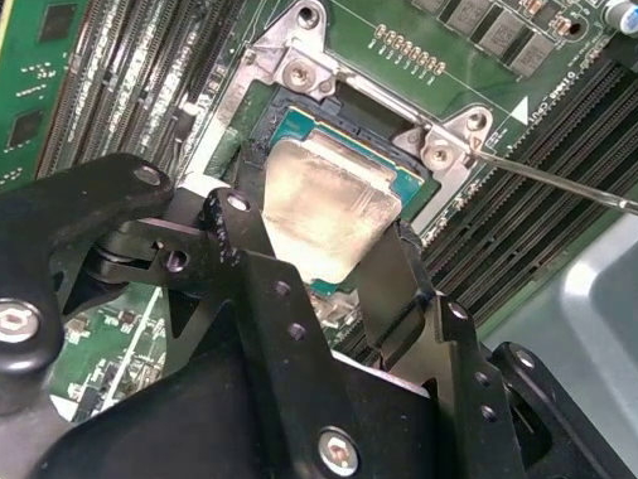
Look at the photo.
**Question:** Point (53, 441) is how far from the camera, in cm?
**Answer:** 5.7 cm

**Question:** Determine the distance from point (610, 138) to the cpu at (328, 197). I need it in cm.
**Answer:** 8.4 cm

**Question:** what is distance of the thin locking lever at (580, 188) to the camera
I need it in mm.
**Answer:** 111 mm

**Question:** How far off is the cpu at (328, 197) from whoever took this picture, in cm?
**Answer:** 14.3 cm

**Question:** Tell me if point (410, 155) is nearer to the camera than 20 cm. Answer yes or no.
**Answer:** yes

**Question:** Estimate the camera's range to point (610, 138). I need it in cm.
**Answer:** 14.8 cm

